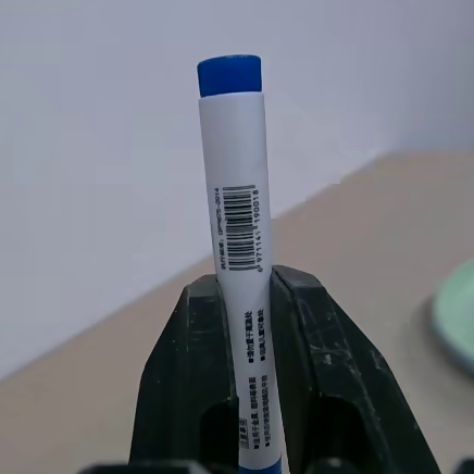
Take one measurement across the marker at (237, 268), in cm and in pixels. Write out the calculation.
Actual size: about 1.2 cm
Edges: (215, 270), (270, 266)
Size in the image = sqrt((270 - 215)^2 + (270 - 266)^2) = 55 px
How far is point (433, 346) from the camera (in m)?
0.349
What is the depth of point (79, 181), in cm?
53.1
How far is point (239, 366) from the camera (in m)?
0.094
